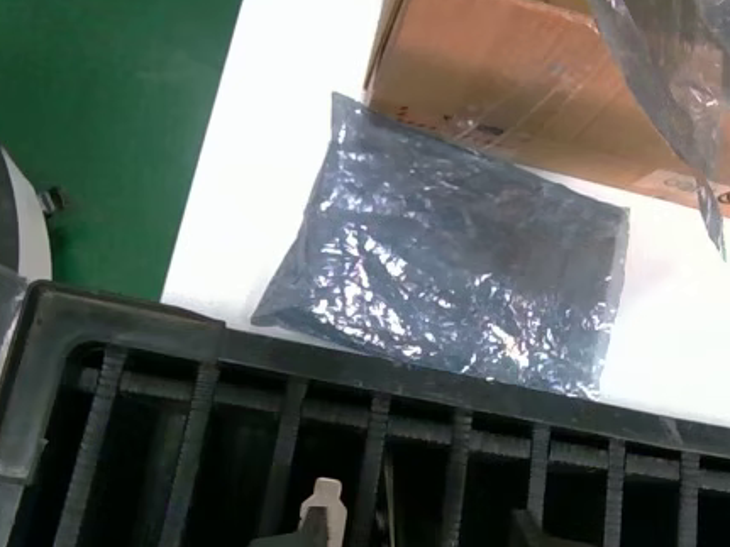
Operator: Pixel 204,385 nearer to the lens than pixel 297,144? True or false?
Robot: true
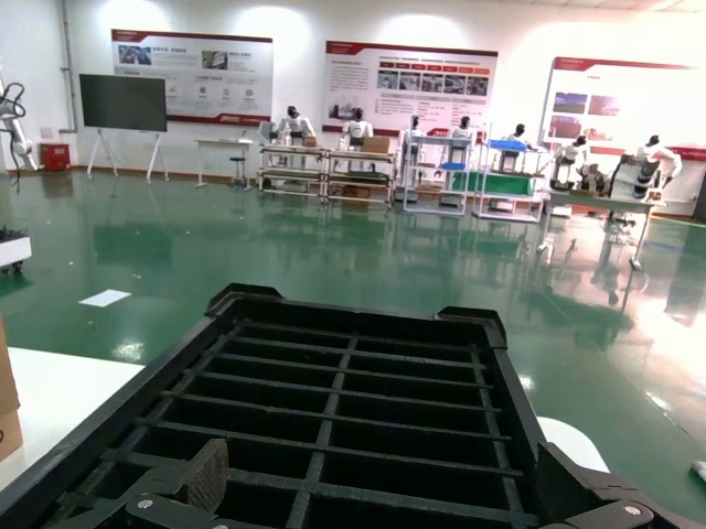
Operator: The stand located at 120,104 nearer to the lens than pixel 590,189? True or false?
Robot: false
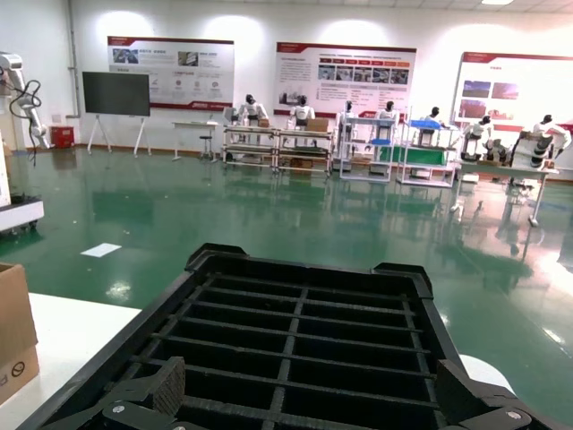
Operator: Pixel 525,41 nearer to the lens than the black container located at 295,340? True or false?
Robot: false
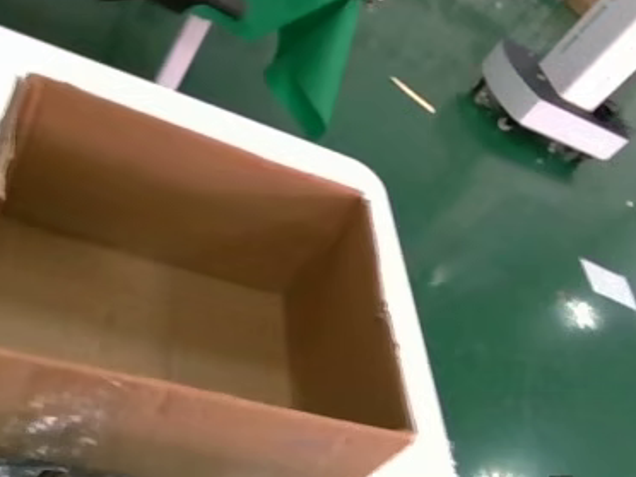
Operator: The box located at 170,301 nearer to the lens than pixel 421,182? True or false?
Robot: true
